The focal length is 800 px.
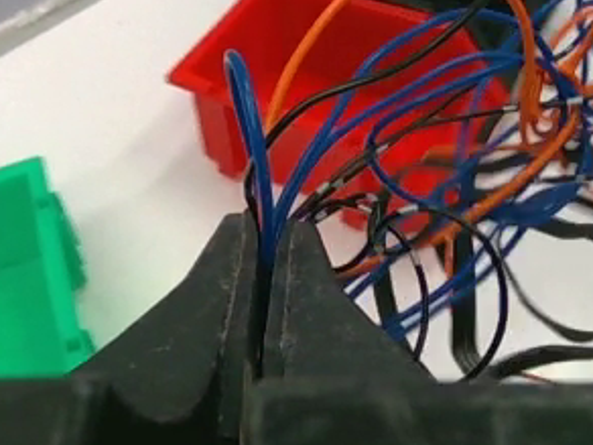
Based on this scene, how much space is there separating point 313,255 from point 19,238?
14.92 inches

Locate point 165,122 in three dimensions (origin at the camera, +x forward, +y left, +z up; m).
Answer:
(0.554, 0.092, 0.070)

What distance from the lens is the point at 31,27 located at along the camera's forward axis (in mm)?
642

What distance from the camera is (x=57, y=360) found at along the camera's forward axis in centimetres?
44.2

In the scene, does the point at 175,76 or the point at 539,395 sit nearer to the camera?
the point at 539,395

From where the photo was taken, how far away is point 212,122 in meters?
0.48

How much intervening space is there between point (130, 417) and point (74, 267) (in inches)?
16.78

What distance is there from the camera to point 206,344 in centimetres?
8.8

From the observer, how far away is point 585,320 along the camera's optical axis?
44.1 centimetres

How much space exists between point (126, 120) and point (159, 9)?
0.408ft

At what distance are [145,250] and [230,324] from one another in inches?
15.91

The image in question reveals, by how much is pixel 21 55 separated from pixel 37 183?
0.741ft

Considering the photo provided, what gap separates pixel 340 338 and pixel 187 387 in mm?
21

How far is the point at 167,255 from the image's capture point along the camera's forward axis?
1.596ft

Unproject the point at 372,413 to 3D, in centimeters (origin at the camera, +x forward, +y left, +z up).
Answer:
(3.4, -0.3, -0.8)

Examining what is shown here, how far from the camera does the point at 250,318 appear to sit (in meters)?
0.10

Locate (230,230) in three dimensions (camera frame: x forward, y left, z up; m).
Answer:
(0.136, 0.011, -0.001)

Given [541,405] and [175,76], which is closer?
[541,405]

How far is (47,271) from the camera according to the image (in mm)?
390

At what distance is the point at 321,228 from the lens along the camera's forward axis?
19.31 inches
